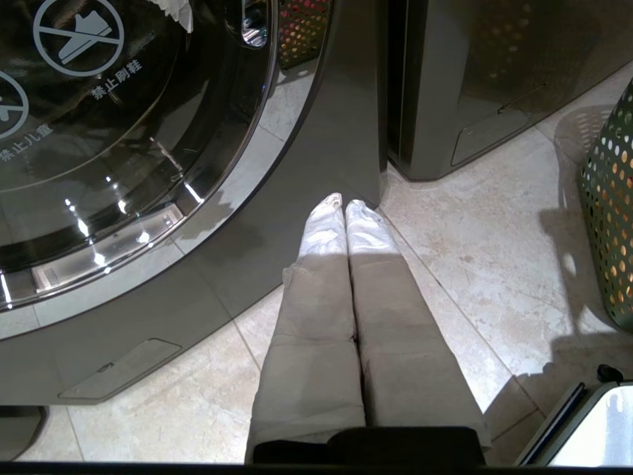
- Which has the larger depth value, the point at (559, 339) or the point at (151, 272)?
- the point at (559, 339)
- Need the farther of the point at (500, 410) and the point at (546, 446) from the camera.
- the point at (500, 410)
- How much distance separates the camera from the point at (560, 427)?
- 454 mm
- From where this photo was taken, how far away is the point at (231, 392)?
- 752 mm
- I'm checking: the point at (295, 106) further than 300 mm from the camera? True or false?
- true
